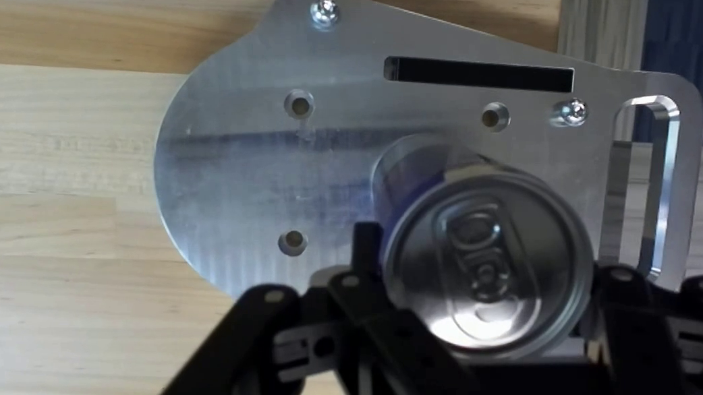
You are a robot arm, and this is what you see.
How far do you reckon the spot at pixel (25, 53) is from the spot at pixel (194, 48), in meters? About 0.083 meters
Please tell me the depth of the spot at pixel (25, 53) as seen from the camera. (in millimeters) About 253 millimeters
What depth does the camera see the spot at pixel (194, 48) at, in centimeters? About 25.9 centimeters
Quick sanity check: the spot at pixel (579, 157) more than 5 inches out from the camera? Yes
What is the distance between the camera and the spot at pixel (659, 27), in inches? About 40.5 inches
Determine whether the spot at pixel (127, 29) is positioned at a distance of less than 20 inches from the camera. Yes
